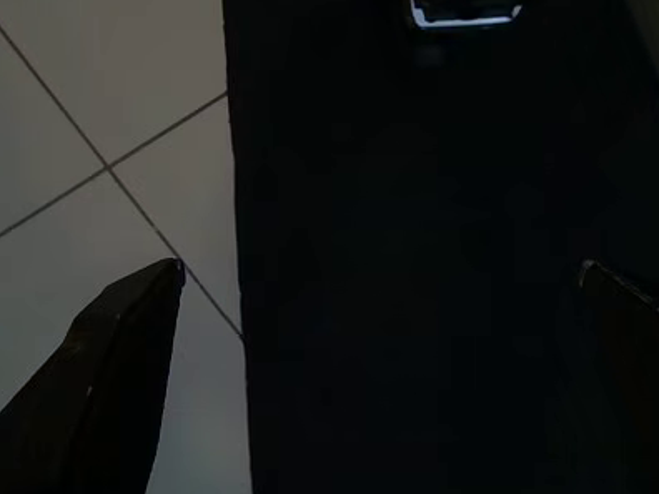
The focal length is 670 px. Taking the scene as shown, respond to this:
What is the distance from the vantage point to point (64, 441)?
0.225ft

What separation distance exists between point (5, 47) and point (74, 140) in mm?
100

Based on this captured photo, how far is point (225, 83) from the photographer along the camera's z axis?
0.605 metres

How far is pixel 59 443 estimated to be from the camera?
0.069 m

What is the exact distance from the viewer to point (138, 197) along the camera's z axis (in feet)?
2.087

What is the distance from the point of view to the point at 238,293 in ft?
2.195

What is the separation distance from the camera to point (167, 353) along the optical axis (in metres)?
0.101

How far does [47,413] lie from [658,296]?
7.7 cm

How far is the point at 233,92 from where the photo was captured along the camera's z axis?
0.607m

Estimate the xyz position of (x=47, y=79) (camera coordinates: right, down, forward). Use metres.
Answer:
(-0.258, -0.154, 0.599)

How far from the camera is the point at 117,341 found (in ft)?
0.268

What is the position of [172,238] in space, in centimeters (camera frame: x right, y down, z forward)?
(-15.2, -0.8, 64.7)

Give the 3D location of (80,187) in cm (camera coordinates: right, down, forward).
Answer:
(-23.8, -5.8, 63.5)

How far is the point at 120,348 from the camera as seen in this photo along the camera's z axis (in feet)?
0.267
